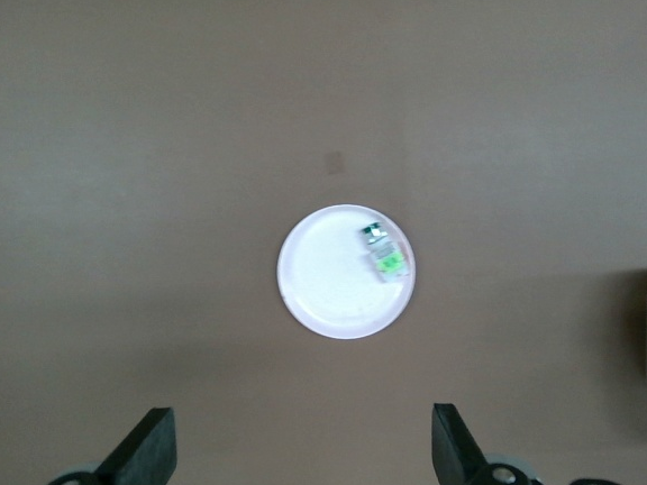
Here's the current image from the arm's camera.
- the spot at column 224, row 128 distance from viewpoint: 0.60 meters.
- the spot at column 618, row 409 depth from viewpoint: 0.61 meters.
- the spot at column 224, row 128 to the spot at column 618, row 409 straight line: 0.68 meters.
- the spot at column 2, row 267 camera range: 0.61 meters.
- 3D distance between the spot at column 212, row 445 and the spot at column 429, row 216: 0.45 meters.
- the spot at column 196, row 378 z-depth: 0.62 meters.
